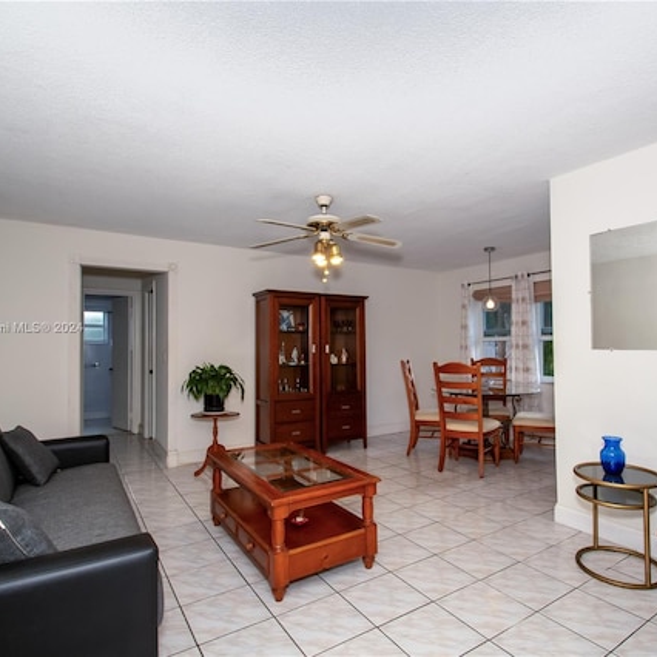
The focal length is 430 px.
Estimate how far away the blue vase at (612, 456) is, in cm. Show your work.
Edges: (612, 435), (612, 477)
Real size ≈ 22.5 cm
Size in the image = 477 - 435 = 42 px
Distance from the camera = focal length × real size / size in the image = 430 × 22.5 / 42 = 230.4 cm
